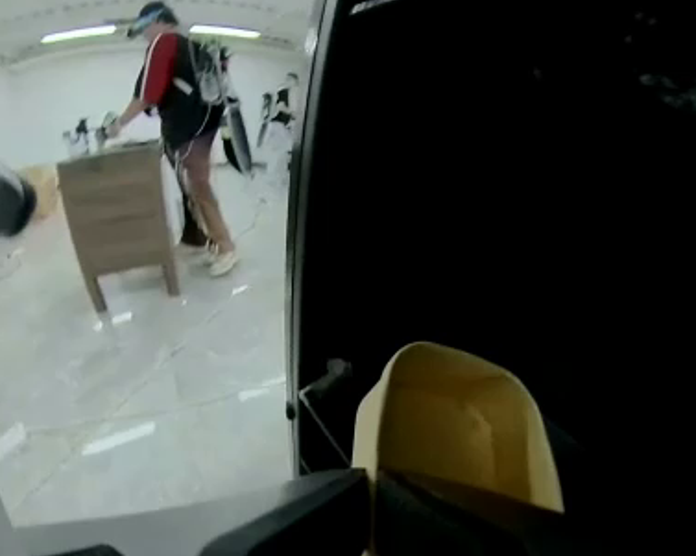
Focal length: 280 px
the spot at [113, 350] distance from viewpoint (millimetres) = 1018
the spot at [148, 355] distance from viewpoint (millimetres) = 1023
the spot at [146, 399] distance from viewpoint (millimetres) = 849
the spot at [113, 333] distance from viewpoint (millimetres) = 1099
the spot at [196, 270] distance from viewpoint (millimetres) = 1595
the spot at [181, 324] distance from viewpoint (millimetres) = 1204
